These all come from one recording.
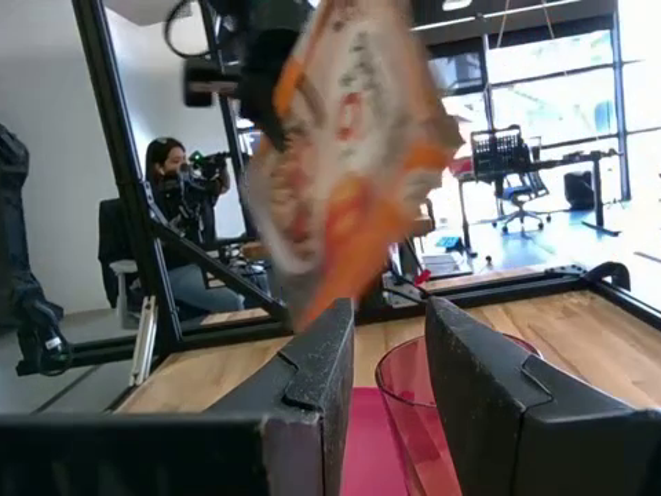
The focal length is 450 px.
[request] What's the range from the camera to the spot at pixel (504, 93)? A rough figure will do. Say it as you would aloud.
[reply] Four hundred fifteen centimetres
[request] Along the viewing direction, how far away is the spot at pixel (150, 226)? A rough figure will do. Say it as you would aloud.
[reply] Seventy-seven centimetres
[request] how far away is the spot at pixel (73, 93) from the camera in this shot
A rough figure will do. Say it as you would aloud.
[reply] Three hundred seventy-two centimetres
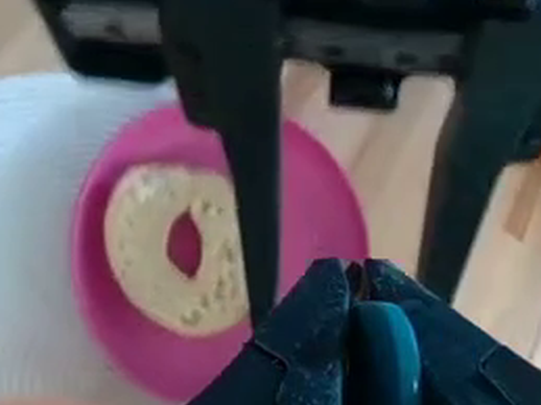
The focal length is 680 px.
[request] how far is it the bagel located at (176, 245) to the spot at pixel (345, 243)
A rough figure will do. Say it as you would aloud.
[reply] Twelve centimetres
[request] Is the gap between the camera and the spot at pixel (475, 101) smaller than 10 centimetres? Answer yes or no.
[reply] No
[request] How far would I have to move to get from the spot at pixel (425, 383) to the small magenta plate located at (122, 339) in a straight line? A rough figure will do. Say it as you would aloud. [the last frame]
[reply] Thirty-four centimetres
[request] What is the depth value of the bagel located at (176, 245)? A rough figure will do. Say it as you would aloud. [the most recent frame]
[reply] Forty-one centimetres
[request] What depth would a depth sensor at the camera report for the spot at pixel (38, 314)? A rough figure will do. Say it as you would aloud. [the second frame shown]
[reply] Thirty-nine centimetres
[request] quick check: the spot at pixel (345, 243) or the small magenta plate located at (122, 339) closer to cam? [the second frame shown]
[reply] The small magenta plate located at (122, 339)
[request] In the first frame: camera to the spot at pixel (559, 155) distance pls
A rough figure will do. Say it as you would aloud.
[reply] Four hundred three centimetres
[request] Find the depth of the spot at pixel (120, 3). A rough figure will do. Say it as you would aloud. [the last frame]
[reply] Eighteen centimetres
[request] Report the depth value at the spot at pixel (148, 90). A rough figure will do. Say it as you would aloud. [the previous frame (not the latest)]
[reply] Three hundred forty-seven centimetres
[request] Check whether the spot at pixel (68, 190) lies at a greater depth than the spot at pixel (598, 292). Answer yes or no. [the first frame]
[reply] Yes
